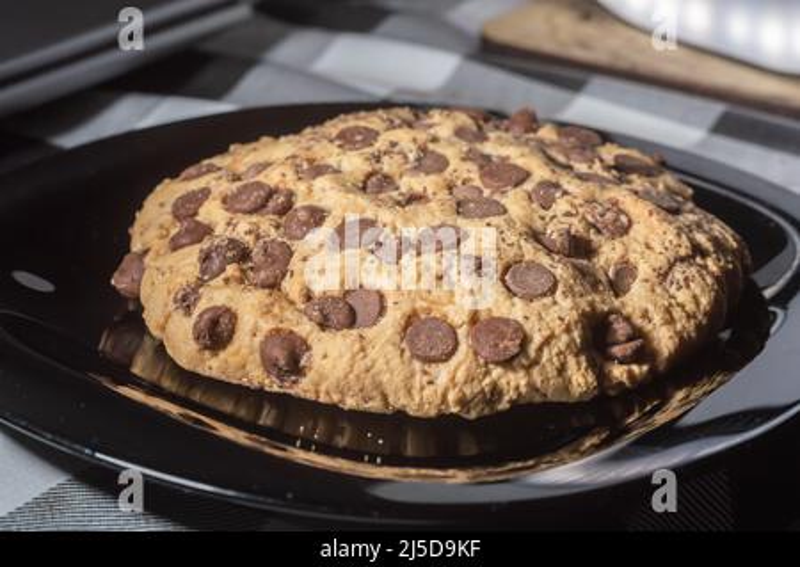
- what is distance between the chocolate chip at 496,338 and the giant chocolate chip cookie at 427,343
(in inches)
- Roughly 0.5 inches.
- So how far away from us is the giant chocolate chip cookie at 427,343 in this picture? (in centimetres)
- Roughly 33.1 centimetres.
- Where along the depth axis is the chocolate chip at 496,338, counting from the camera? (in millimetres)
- Depth: 330 millimetres.
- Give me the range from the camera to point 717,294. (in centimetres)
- Around 35.5 centimetres.
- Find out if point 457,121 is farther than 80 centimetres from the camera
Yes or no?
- No.
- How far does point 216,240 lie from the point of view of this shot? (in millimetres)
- 354 millimetres from the camera.
